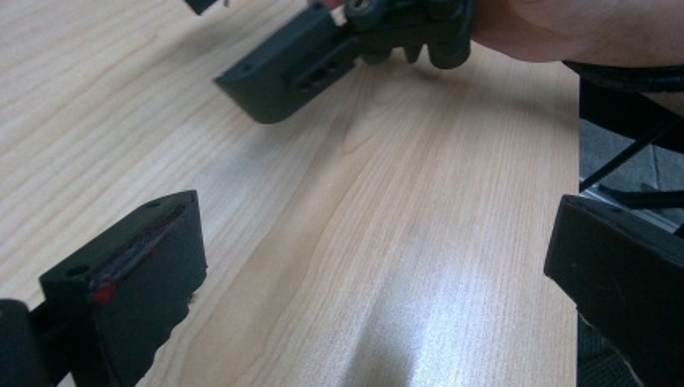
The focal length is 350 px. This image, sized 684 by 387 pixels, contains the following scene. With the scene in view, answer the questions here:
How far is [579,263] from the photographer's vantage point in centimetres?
8.0

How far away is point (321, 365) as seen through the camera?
4.79 inches

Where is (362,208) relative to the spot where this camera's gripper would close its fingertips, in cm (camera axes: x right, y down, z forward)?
(0.0, -0.1, 4.9)

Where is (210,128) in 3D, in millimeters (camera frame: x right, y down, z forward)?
(-65, -32, 171)

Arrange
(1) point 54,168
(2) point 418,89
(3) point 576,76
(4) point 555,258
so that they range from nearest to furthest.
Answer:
(4) point 555,258 → (1) point 54,168 → (2) point 418,89 → (3) point 576,76

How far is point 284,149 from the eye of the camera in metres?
0.174

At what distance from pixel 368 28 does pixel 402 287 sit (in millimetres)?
99

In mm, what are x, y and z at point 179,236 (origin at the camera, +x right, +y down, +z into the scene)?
(-34, 9, 73)

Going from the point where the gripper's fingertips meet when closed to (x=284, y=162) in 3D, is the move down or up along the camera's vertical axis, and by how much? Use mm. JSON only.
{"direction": "up", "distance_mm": 23}

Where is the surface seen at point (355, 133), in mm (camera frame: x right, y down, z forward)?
(7, -33, 190)

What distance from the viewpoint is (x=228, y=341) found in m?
0.120

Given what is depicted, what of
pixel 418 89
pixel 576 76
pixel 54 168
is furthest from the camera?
pixel 576 76

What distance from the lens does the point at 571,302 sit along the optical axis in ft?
0.514

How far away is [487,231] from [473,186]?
2.7cm

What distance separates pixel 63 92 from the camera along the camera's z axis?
6.51 inches

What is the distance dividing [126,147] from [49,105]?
0.043 meters

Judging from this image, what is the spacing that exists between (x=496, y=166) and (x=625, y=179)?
1.232 meters

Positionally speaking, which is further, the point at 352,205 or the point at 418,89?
the point at 418,89

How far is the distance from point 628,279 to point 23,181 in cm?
19.6

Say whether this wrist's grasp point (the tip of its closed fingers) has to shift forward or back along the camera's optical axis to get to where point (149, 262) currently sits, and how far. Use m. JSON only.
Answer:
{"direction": "back", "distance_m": 0.050}

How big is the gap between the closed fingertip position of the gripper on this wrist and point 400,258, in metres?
0.047

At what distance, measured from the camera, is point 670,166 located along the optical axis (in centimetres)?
120.5

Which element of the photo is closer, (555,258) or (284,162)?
(555,258)

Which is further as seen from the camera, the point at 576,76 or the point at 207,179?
the point at 576,76

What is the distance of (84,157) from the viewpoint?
149 mm

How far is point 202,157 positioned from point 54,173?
57 millimetres

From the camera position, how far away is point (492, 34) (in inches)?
6.86
